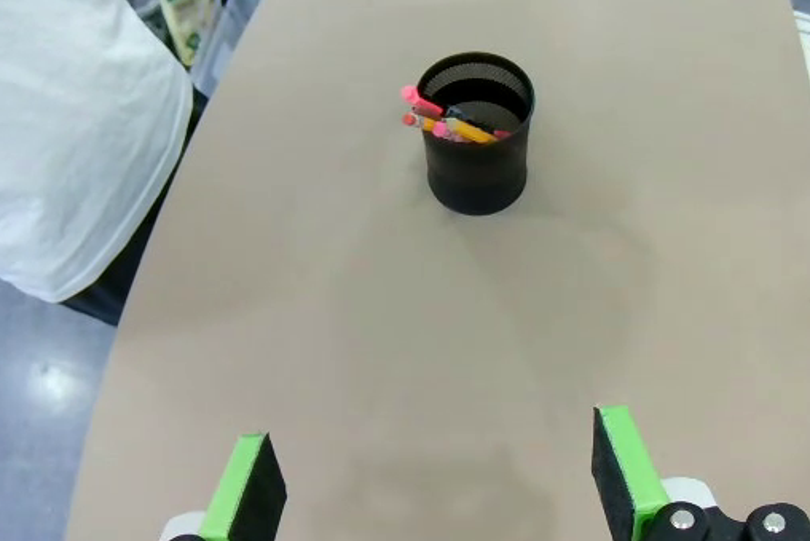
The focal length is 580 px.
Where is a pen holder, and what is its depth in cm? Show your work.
Position in the image: (475, 181)
Endpoints: (475, 53), (475, 214)
Size in the image = 214 - 53 = 161 px
Physical size ≈ 12.5 cm
Depth = focal length · physical size / size in the image = 580 · 12.5 / 161 = 45.0 cm
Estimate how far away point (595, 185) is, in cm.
46.0
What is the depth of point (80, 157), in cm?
52.8
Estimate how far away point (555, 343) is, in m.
0.416
